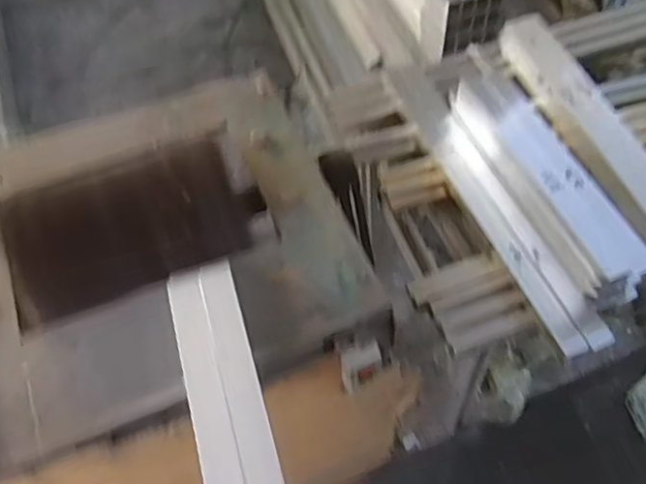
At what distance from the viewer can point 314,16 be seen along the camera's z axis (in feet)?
6.54

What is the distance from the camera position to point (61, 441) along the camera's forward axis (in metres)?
0.71

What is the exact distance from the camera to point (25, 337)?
77.9 centimetres

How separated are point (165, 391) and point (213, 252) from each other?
0.20 m

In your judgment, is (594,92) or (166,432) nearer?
(166,432)

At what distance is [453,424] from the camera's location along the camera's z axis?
1330 mm

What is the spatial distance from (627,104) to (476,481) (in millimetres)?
947

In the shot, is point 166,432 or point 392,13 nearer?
point 166,432

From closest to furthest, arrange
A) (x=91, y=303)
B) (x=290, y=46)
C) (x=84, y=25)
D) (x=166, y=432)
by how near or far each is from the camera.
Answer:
1. (x=166, y=432)
2. (x=91, y=303)
3. (x=290, y=46)
4. (x=84, y=25)

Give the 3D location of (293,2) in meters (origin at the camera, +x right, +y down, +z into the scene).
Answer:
(-0.094, -0.807, 2.067)

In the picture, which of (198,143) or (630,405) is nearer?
(198,143)

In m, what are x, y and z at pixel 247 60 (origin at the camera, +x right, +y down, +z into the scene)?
(-0.249, -0.607, 2.062)

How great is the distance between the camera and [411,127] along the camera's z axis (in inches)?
46.58

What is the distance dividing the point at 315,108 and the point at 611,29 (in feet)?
3.03

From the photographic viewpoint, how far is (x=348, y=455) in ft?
3.99

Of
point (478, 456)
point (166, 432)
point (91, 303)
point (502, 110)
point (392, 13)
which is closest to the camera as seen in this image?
point (166, 432)

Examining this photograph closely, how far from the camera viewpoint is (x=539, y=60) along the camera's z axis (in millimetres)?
1160

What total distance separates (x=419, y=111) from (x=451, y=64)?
0.745 feet

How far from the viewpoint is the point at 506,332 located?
957 mm

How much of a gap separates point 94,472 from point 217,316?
0.23 meters

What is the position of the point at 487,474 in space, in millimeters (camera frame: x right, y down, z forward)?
(370, 524, 1326)

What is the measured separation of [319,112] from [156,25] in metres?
0.80

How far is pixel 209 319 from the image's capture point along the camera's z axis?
746mm
